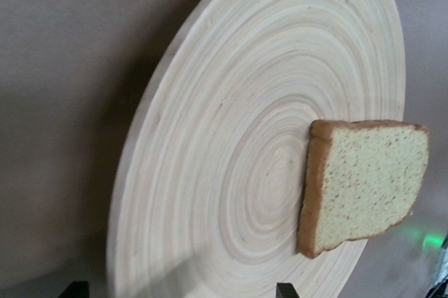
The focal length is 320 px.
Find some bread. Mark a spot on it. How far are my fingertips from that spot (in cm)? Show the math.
Where the fingertips would meet: pixel (183, 288), depth ~ 16.4 cm
Bread: pixel (366, 166), depth ~ 26.3 cm
Forward = object depth - fingertip depth = 26.3 - 16.4 = 9.9 cm
Right of the fingertips ~ 14.7 cm
Down from the fingertips ~ -6.5 cm
Distance = sqrt(forward**2 + right**2 + down**2) = sqrt(9.9**2 + 14.7**2 + (-6.5)**2) = 18.9 cm
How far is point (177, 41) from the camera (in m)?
0.11
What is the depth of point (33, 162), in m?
0.13
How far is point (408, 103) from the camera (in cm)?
42.5
